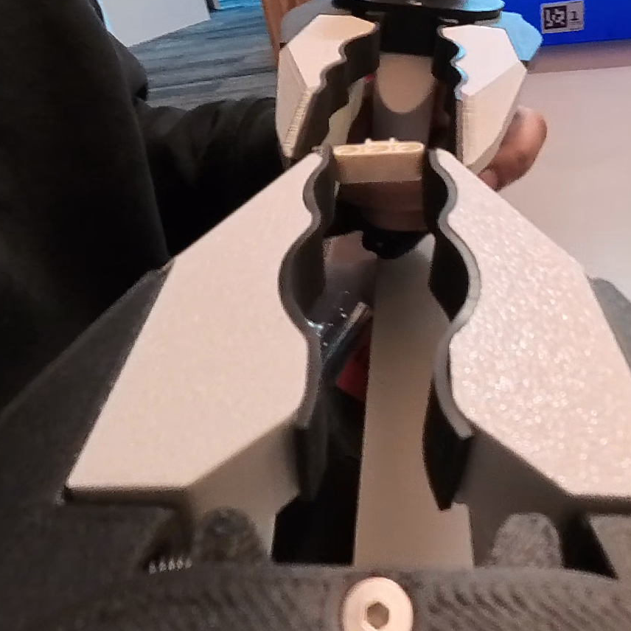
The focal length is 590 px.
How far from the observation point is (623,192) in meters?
0.317

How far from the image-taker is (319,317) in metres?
0.296

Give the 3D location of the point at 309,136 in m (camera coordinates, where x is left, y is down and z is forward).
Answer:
(0.001, -0.049, 0.155)

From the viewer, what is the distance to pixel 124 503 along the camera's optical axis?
2.75 inches

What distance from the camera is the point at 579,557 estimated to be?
67 mm

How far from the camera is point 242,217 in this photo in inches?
4.23

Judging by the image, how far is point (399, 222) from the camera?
0.260 meters

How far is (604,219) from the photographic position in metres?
0.303

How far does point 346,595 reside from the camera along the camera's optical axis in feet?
0.187

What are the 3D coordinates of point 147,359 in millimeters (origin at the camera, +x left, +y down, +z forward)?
(21, 5, 84)

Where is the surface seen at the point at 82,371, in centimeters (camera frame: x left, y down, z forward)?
(2.9, 0.6, 8.3)

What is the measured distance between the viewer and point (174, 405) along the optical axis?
7.8 centimetres
